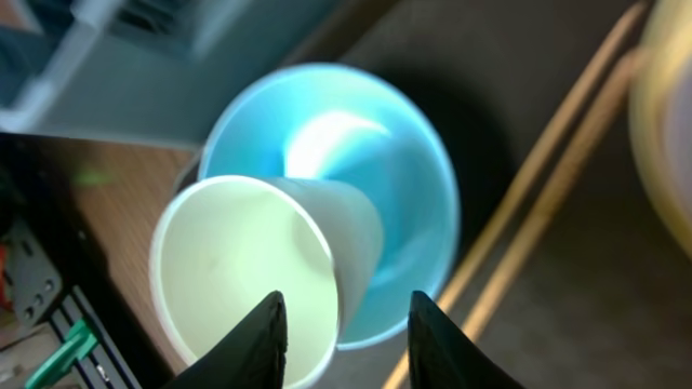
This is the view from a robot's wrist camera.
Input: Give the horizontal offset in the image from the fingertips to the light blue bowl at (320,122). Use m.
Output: 0.012 m to the left
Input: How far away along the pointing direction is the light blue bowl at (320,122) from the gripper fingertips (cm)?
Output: About 10.3 cm
